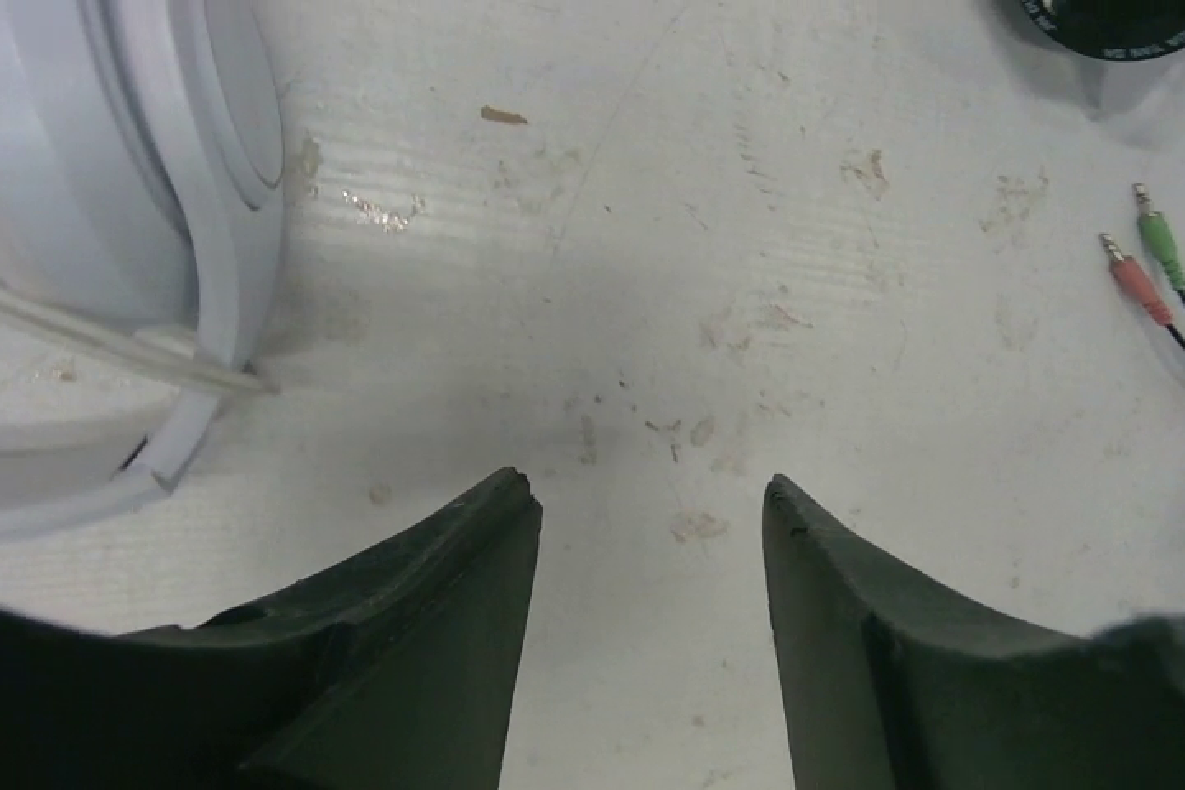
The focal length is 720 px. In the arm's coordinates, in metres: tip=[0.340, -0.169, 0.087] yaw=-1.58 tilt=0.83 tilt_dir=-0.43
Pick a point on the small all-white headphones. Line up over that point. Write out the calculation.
Small all-white headphones: at (125, 99)
Where the gripper would land: (553, 427)
Offset right in the image ≈ -0.101 m
Offset up in the image ≈ 0.083 m
Image right, in the arm's axes = (cos(yaw), sin(yaw)) = (cos(-1.58), sin(-1.58)) = (-0.009, -1.000)
Image up, in the arm's axes = (-sin(yaw), cos(yaw)) = (1.000, -0.009)
Move = offset right × image right + offset up × image up = -0.101 × (-0.009, -1.000) + 0.083 × (1.000, -0.009) = (0.084, 0.100) m
New position = tip + move = (0.340, -0.169) + (0.084, 0.100) = (0.424, -0.069) m
Length of the move = √(0.084² + 0.100²) = 0.131 m
Lined up before the move (within 0.02 m)? 0.131 ≥ 0.02, so no
